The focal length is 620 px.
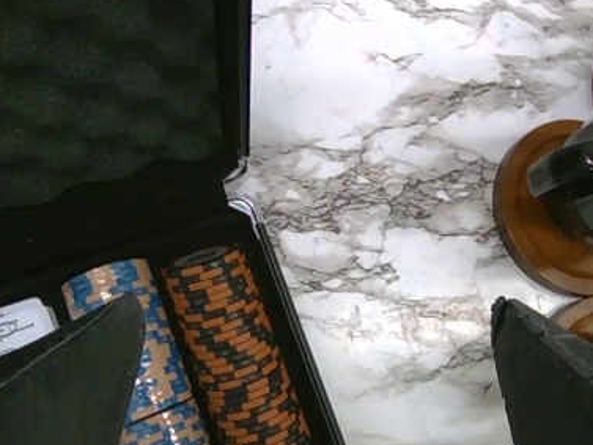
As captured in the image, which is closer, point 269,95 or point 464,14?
point 269,95

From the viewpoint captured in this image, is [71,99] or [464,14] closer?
[71,99]

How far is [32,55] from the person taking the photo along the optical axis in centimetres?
20.7

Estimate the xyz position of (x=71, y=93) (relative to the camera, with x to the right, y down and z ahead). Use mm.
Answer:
(-81, -47, 230)

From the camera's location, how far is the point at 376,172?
355mm

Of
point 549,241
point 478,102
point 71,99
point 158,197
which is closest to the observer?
point 71,99

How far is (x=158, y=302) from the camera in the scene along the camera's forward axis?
0.283 m

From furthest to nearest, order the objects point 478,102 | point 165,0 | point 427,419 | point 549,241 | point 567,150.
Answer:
1. point 478,102
2. point 549,241
3. point 427,419
4. point 567,150
5. point 165,0

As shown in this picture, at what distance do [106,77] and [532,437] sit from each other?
0.612 feet

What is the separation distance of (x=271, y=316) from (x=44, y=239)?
10.6 centimetres

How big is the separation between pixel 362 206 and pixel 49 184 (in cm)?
16.3

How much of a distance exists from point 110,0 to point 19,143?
0.244ft

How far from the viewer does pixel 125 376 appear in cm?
13.9

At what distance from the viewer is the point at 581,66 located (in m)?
0.396

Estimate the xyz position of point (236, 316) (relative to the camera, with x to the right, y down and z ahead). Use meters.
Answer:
(-0.026, 0.042, 0.278)

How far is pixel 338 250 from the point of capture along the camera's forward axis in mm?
341

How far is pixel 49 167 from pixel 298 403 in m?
0.150

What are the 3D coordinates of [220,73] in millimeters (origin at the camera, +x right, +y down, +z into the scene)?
(-29, -57, 241)

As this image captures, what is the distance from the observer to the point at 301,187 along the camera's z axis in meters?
0.345

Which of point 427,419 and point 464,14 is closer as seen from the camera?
point 427,419

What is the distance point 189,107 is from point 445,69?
0.187 meters

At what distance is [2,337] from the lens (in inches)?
10.83

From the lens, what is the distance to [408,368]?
0.331m
